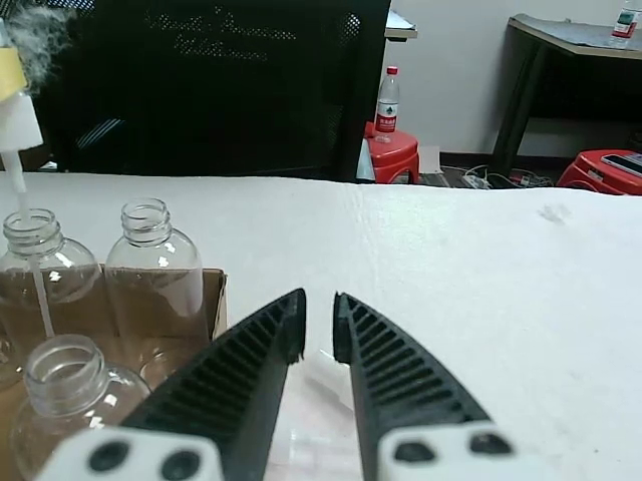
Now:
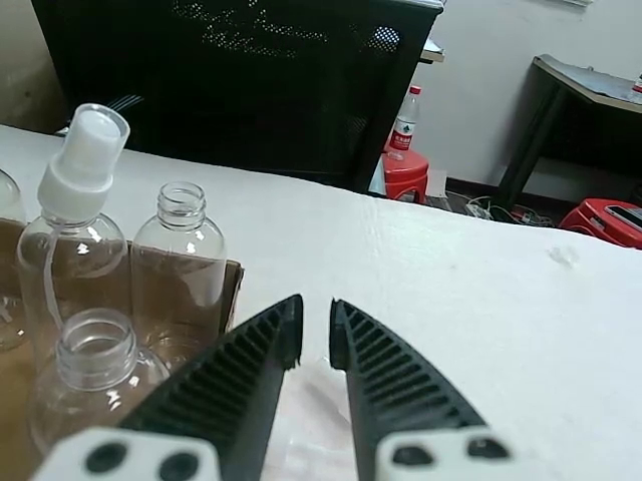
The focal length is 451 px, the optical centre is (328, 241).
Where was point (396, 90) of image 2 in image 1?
[367, 74]
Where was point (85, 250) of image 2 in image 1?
[57, 276]
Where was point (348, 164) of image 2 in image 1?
[331, 155]
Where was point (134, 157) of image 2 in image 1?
[109, 181]
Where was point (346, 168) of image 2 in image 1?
[331, 159]
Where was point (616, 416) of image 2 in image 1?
[623, 365]
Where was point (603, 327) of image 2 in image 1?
[602, 278]
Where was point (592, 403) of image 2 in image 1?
[597, 356]
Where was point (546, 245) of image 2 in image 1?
[536, 205]
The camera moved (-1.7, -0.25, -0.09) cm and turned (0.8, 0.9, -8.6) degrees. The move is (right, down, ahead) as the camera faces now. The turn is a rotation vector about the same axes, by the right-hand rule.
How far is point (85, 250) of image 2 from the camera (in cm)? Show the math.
Same point in image 1: (57, 276)
Lens distortion: small
With the camera's turn undone = (57, 276) rotated by (-0.8, -0.9, 8.6) degrees = (44, 241)
Shift in x = 44 - 85 = -41 px
Pixels from centre = 44 - 328 = -284 px
Depth = (focal length * move right - pixels from centre * move ahead) / shift = (451 * (-1.7) - (-284) * (-0.09)) / (-41) = (-766.7 - 25.56) / (-41) = -792.26 / (-41) = 19.3 cm
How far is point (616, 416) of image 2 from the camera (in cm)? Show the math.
Same point in image 1: (623, 365)
Lens distortion: small
With the camera's turn undone = (623, 365) rotated by (-0.8, -0.9, 8.6) degrees = (592, 413)
Shift in x = 592 - 616 = -24 px
Pixels from centre = 592 - 328 = 264 px
Depth = (focal length * move right - pixels from centre * move ahead) / shift = (451 * (-1.7) - 264 * (-0.09)) / (-24) = (-766.7 - (-23.76)) / (-24) = -742.94 / (-24) = 31.0 cm
